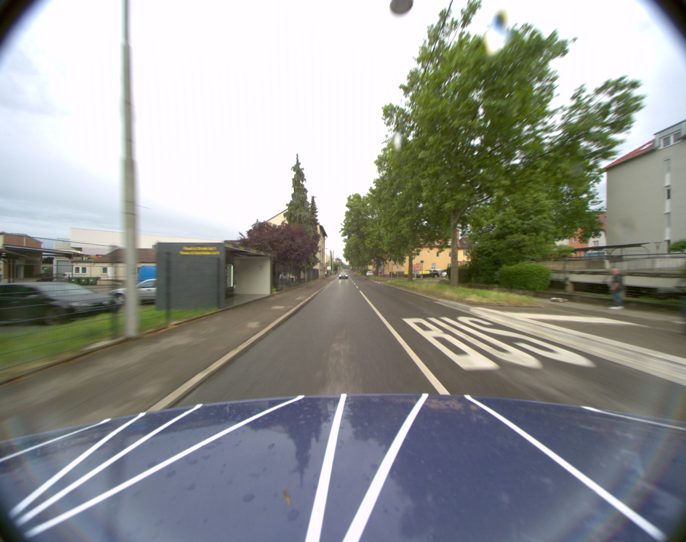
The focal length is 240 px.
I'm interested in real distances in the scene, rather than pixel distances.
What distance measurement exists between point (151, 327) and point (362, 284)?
75.6ft

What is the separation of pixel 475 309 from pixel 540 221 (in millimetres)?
15650

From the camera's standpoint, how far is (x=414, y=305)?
1123 centimetres

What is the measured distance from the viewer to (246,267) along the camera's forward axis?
48.7ft

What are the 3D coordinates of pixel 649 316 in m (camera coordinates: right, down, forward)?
(11.00, 1.52, 8.69)

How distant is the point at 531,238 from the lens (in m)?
17.7

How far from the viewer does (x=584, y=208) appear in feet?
91.5

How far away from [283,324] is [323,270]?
40.7 metres

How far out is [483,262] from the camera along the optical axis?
20295 millimetres

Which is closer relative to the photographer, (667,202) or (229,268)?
(229,268)

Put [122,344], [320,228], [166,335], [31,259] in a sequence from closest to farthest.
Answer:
[122,344] → [166,335] → [320,228] → [31,259]

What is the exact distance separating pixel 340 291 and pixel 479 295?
10.8 meters

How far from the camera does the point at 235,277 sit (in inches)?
566

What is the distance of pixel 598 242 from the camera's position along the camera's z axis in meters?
49.8

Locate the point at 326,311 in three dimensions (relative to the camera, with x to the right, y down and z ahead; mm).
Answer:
(-760, 1601, 10346)

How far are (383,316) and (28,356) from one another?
827cm

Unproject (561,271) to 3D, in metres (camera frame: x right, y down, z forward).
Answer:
(13.59, -0.12, 15.08)

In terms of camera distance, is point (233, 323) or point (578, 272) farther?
point (578, 272)

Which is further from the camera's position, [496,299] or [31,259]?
[31,259]

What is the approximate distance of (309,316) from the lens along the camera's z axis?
919 cm

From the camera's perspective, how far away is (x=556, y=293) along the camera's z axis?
14803mm

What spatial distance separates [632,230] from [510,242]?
20947 mm

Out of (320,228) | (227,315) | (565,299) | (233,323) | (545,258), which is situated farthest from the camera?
(320,228)
